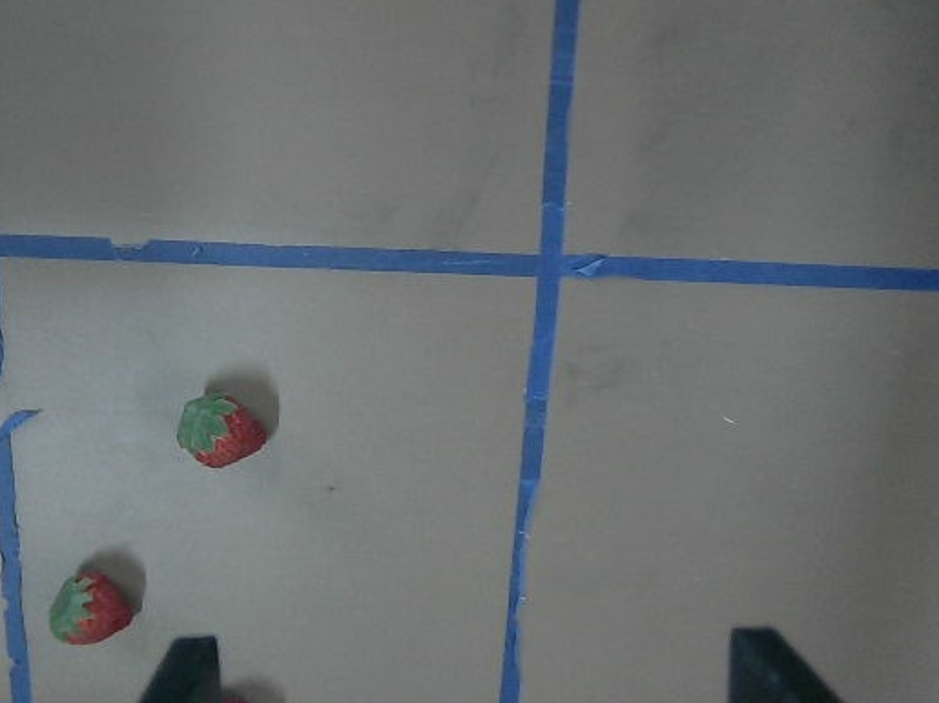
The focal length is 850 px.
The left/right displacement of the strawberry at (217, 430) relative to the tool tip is 9.3 centimeters left.
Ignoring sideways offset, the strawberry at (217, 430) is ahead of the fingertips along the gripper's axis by 19.6 centimeters.
